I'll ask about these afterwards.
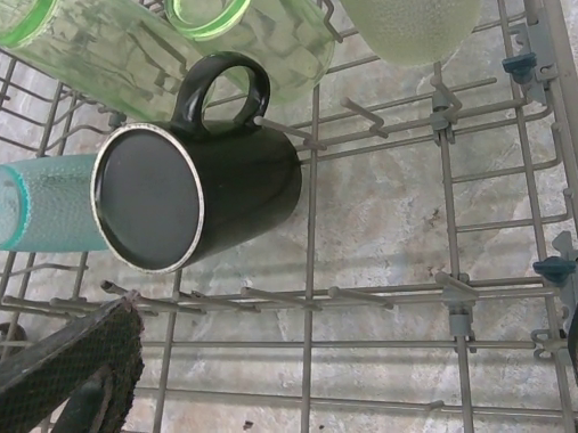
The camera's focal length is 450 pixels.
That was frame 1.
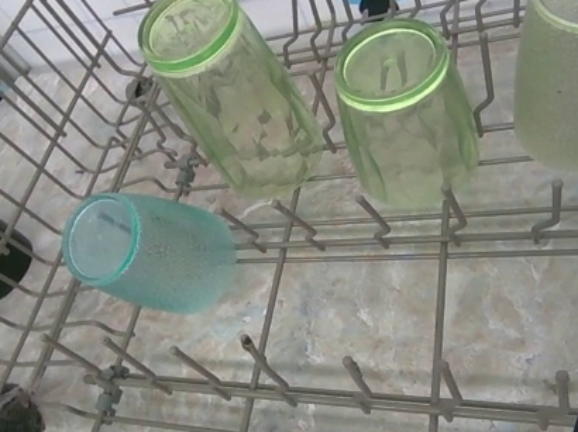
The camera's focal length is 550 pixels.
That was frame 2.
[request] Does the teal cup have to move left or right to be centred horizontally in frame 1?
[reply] Right.
